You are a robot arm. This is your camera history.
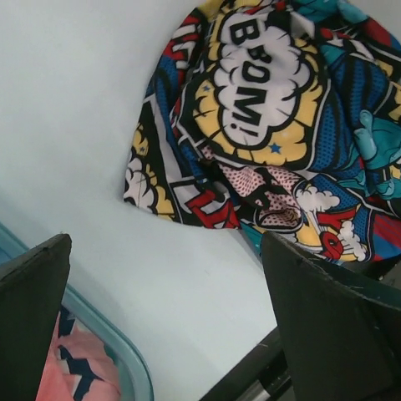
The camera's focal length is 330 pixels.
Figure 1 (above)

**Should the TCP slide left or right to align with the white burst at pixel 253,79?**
Right

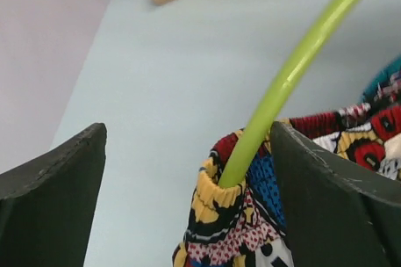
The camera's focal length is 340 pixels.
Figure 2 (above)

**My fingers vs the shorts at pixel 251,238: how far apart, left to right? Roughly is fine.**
32 millimetres right

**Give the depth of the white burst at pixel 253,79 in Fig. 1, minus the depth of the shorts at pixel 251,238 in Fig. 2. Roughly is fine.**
93 millimetres

